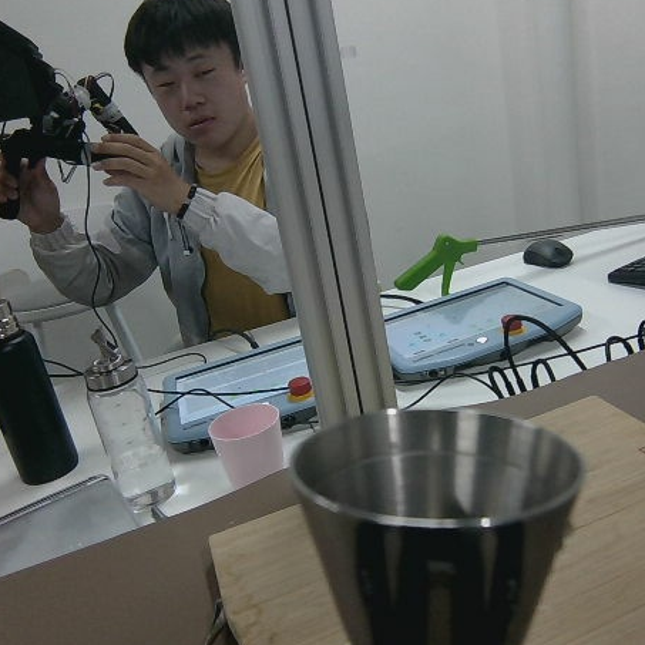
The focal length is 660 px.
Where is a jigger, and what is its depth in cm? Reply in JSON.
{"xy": [432, 526], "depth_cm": 16.2}
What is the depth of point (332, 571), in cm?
19.1
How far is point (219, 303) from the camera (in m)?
1.274
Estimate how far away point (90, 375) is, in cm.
68.5
